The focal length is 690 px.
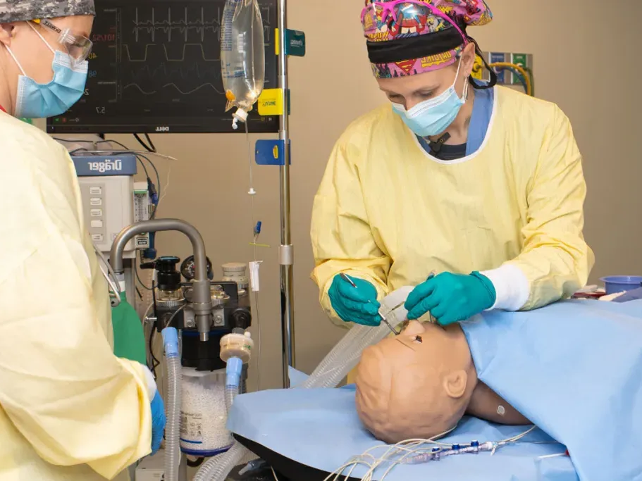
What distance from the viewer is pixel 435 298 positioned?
1.41m

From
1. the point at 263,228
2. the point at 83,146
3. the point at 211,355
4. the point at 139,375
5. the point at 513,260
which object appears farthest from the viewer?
the point at 263,228

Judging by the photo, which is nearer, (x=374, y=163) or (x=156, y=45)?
(x=374, y=163)

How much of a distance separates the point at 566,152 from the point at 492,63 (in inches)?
76.0

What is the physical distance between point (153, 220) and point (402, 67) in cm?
73

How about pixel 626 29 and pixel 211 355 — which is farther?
pixel 626 29

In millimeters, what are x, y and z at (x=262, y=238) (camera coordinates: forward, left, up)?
(3248, 278, 10)

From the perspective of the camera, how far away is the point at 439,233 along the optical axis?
5.49 feet

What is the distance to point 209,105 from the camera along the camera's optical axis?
254cm

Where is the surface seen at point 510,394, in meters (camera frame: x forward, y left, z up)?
(1.39, -0.38, -0.31)

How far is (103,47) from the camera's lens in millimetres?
2517

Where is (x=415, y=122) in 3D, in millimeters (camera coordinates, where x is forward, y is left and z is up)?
(1630, -224, 281)

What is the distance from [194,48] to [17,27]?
151 cm

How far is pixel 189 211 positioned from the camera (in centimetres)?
318

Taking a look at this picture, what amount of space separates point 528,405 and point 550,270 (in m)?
0.31

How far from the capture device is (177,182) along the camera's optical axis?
10.3 feet

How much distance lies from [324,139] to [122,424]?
241 cm

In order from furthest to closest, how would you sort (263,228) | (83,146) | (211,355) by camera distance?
(263,228) > (83,146) > (211,355)

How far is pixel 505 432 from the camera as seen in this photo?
1.43 meters

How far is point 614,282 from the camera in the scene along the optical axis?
2.30 metres

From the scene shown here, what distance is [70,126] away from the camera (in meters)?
2.51

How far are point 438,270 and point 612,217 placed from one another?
2425 millimetres

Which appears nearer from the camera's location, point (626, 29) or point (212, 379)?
point (212, 379)
